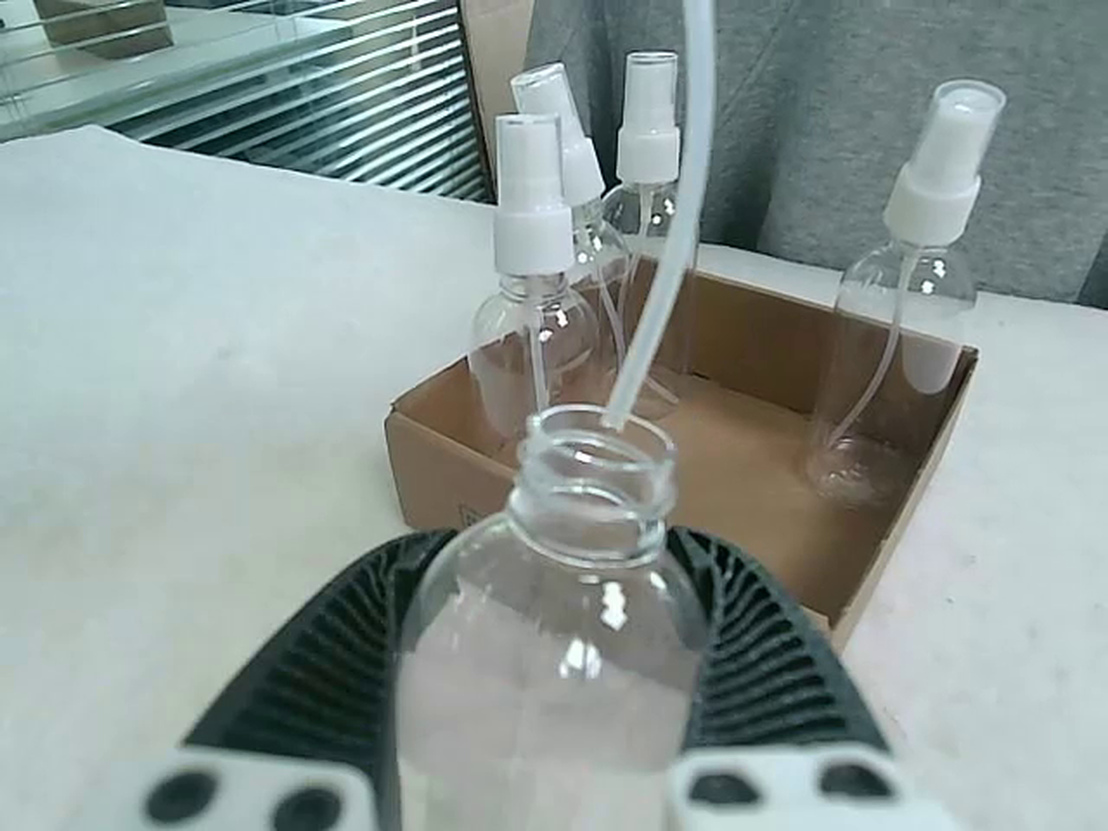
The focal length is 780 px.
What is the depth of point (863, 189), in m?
0.43
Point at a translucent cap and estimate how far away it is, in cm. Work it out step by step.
Position in the image: (532, 224)
Opposite edges: (533, 116), (533, 272)
Apparent size = 272 - 116 = 156 px
Real size ≈ 4.0 cm
Distance from the camera = focal length · real size / apparent size = 780 · 4.0 / 156 = 20.0 cm
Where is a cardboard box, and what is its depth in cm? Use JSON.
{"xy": [736, 428], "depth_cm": 33.5}
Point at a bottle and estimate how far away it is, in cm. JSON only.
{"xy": [906, 295], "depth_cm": 25.0}
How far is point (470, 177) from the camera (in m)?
1.40
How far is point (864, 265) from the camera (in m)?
0.26
